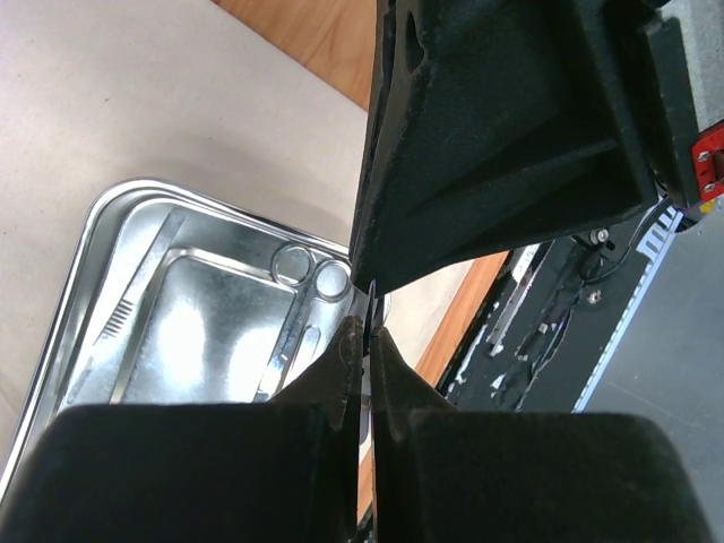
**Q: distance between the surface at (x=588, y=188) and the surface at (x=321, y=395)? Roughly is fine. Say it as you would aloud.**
eight centimetres

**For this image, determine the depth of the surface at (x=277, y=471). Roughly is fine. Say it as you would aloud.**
three centimetres

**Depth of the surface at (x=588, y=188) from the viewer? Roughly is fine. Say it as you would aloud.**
eleven centimetres

